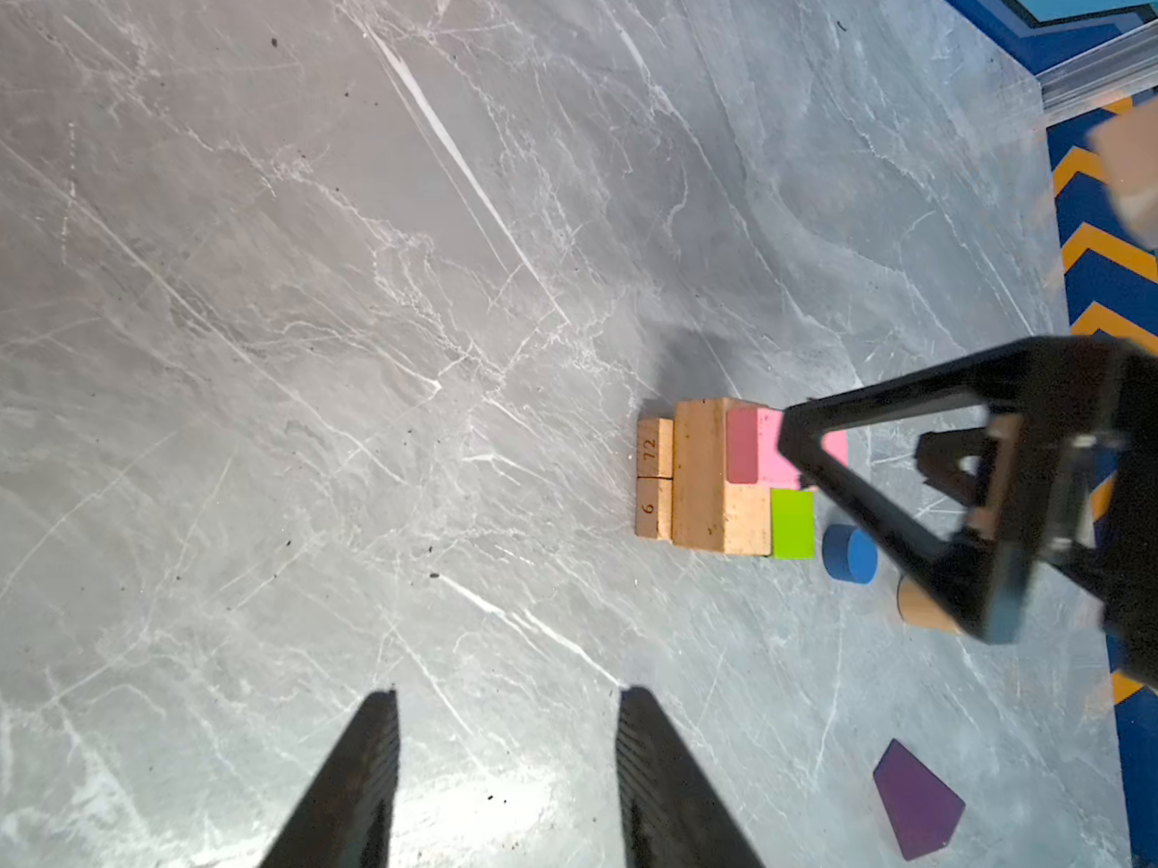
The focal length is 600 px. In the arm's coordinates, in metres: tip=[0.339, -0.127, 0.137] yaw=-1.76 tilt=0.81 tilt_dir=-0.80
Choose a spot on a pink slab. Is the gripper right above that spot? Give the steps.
Pink slab: pixel (755, 423)
Where the gripper would land: (309, 604)
Gap right in the image ≈ 0.154 m
Gap up in the image ≈ 0.058 m
Image right, in the arm's axes = (cos(yaw), sin(yaw)) = (cos(-1.76), sin(-1.76)) = (-0.188, -0.982)
Image up, in the arm's axes = (-sin(yaw), cos(yaw)) = (0.982, -0.188)
Move = gap right · image right + gap up · image up = 0.154 · (-0.188, -0.982) + 0.058 · (0.982, -0.188) = (0.028, -0.162) m
New position = tip + move = (0.339, -0.127) + (0.028, -0.162) = (0.367, -0.289) m
Length of the move = √(0.028² + (-0.162)²) = 0.164 m
Lined up (within 0.02 m)? 0.164 ≥ 0.02, so no
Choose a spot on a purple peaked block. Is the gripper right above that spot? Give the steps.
Purple peaked block: pixel (921, 806)
Where the gripper would land: (309, 604)
Gap right in the image ≈ 0.345 m
Gap up in the image ≈ -0.134 m
Image right, in the arm's axes = (cos(yaw), sin(yaw)) = (cos(-1.76), sin(-1.76)) = (-0.188, -0.982)
Image up, in the arm's axes = (-sin(yaw), cos(yaw)) = (0.982, -0.188)
Move = gap right · image right + gap up · image up = 0.345 · (-0.188, -0.982) + (-0.134) · (0.982, -0.188) = (-0.196, -0.314) m
New position = tip + move = (0.339, -0.127) + (-0.196, -0.314) = (0.143, -0.441) m
Length of the move = √((-0.196)² + (-0.314)²) = 0.370 m
Lined up (within 0.02 m)? 0.370 ≥ 0.02, so no
